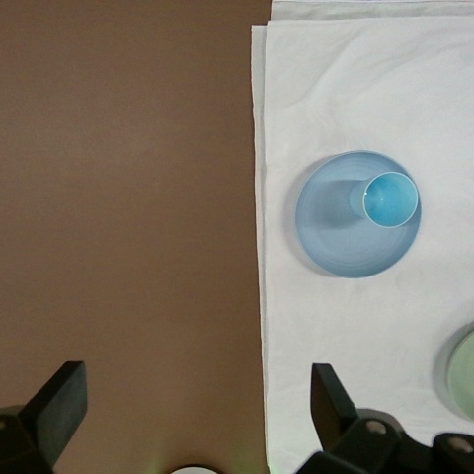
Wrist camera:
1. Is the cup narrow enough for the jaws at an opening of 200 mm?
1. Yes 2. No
1.
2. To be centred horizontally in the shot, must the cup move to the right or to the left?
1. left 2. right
1.
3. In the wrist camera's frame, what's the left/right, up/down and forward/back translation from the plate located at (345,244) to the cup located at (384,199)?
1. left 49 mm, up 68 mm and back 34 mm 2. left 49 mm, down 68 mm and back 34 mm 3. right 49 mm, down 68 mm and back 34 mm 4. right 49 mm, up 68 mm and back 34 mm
4.
